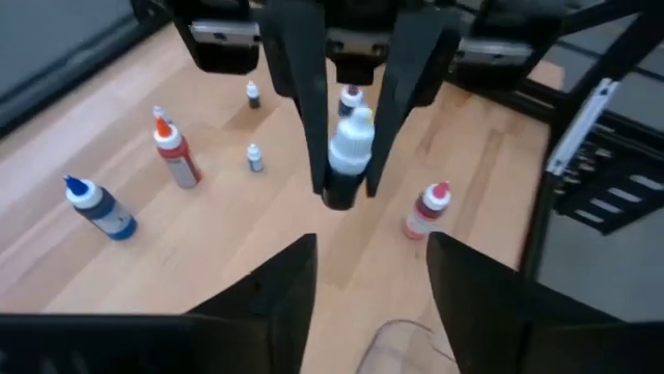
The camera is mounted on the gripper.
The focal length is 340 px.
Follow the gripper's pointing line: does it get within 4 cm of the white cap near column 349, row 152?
Yep.
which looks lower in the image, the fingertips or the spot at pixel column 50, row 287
In the image, the spot at pixel column 50, row 287 appears lower than the fingertips.
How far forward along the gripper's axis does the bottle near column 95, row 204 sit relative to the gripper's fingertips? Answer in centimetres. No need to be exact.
It's 23 cm.
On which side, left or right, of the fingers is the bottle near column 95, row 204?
Pretty sure it's left.
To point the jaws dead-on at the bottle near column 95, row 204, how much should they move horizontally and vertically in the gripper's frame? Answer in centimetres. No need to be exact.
Go 26 cm to the left and 8 cm down.
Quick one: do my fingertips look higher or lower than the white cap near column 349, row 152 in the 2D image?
In the 2D image, the fingertips appear lower than the white cap near column 349, row 152.
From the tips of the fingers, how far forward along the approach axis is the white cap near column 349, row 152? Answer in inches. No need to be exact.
That'd be 1 in.
